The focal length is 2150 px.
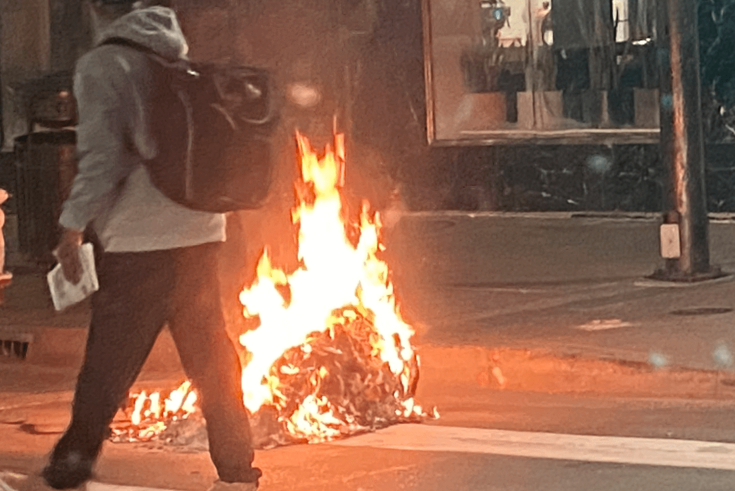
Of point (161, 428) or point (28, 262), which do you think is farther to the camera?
point (28, 262)

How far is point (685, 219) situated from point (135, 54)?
6.08 m

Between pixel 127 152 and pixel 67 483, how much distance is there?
120 centimetres

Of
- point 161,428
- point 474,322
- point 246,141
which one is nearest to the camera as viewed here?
point 246,141

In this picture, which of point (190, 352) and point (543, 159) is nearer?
point (190, 352)

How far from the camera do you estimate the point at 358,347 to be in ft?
31.1

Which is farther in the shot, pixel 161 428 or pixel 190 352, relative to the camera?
pixel 161 428

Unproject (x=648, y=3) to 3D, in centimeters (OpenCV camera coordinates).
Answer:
(221, -190, 1695)

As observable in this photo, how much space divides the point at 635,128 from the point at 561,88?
83cm

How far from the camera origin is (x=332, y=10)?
1798 cm

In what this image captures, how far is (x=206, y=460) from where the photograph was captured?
28.7 ft

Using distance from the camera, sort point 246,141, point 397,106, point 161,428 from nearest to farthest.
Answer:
point 246,141
point 161,428
point 397,106

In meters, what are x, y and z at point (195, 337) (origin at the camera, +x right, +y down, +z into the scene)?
(-0.60, 0.32, 7.52)

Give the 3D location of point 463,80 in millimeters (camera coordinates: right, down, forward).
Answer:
(802, -1379, 18018)

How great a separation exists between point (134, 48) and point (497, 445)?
7.89 feet

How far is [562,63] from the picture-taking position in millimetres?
17463

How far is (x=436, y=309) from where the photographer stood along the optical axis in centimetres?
1219

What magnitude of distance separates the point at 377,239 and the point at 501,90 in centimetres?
806

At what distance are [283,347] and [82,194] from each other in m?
2.32

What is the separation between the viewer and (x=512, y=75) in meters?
17.8

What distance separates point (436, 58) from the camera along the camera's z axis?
18075 mm

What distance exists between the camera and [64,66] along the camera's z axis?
66.7 feet

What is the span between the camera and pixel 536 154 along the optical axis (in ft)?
57.4
